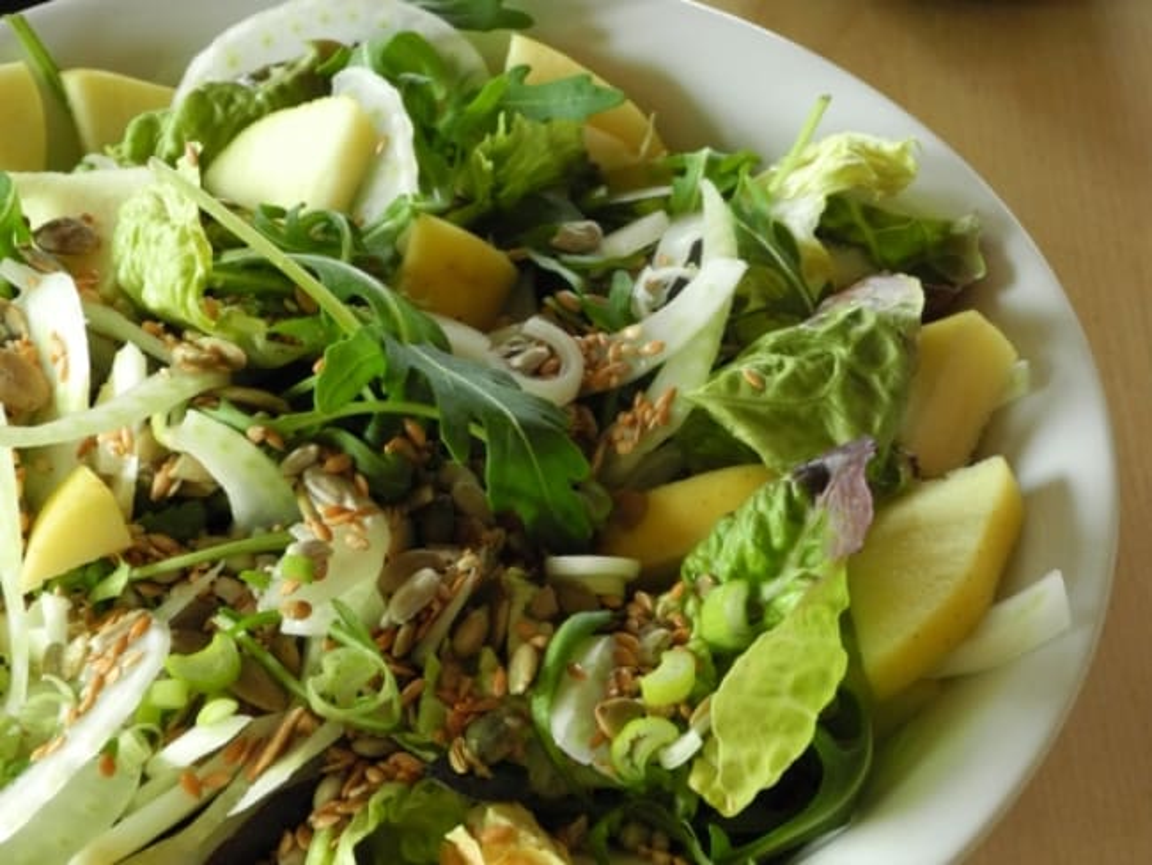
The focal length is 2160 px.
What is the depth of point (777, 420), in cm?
36.3
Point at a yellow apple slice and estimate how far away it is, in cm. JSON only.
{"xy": [931, 571], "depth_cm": 35.0}
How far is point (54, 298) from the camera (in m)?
0.375
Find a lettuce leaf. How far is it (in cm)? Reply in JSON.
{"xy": [775, 621], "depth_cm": 34.1}
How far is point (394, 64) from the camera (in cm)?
41.7
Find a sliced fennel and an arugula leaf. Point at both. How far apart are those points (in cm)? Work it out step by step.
Sliced fennel: pixel (700, 342), depth ≈ 37.9 cm
Arugula leaf: pixel (507, 440), depth ≈ 35.4 cm
Difference across the image ≈ 3.7 cm
Depth difference = 37.9 − 35.4 = 2.5 cm
Straight-line distance = √(difference across the image² + depth difference²) = √(3.7² + 2.5²) = 4.5 cm
